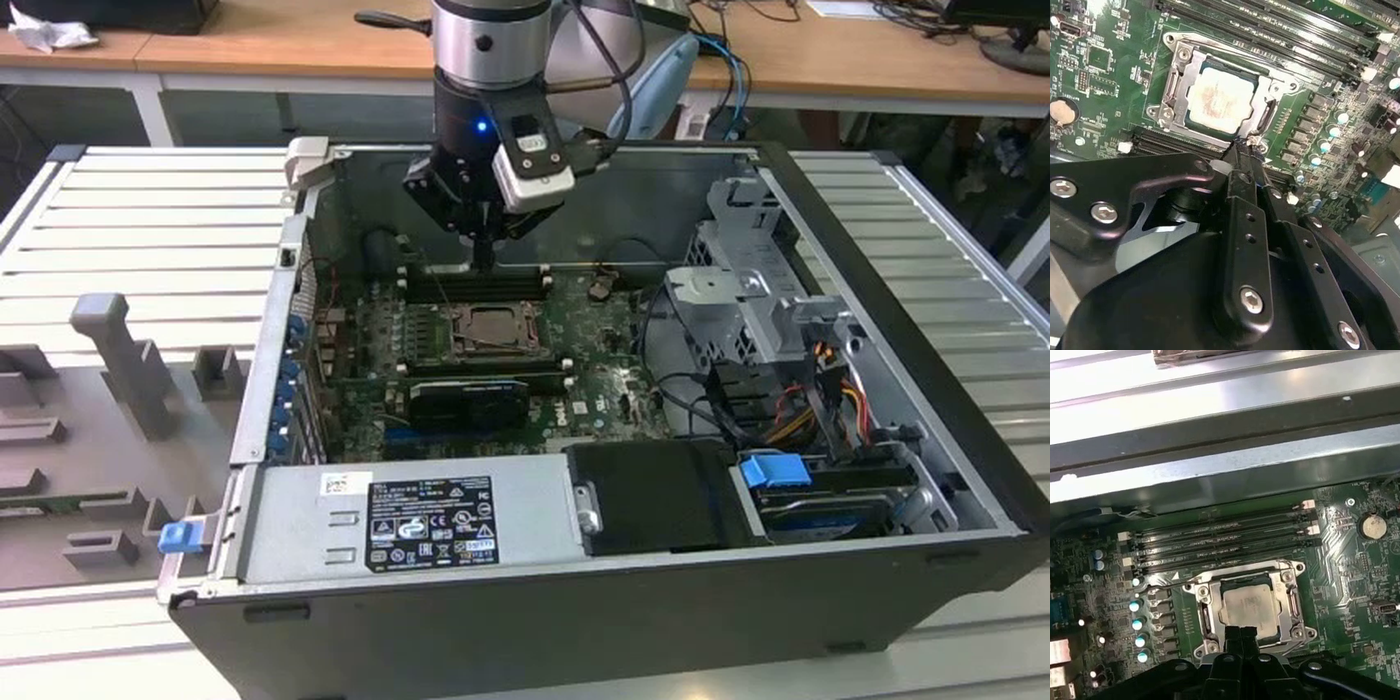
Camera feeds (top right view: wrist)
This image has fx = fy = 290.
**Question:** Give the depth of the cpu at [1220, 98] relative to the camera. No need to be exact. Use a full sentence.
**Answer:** As far as I can tell, the cpu at [1220, 98] is 21 centimetres from the camera.

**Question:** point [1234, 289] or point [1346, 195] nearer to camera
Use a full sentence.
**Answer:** Of point [1346, 195] and point [1234, 289], the one nearer the lens is point [1234, 289].

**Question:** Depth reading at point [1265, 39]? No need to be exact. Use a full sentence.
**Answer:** Measured from the camera, point [1265, 39] is 20 centimetres away.

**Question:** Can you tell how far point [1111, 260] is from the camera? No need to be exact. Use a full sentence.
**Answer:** As far as I can tell, point [1111, 260] is 7 centimetres from the camera.

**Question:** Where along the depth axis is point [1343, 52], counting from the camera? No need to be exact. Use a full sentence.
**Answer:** The camera sees point [1343, 52] at a depth of 20 centimetres.

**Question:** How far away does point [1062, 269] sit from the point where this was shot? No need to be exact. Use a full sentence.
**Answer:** Relative to the camera, point [1062, 269] sits at a depth of 6 centimetres.

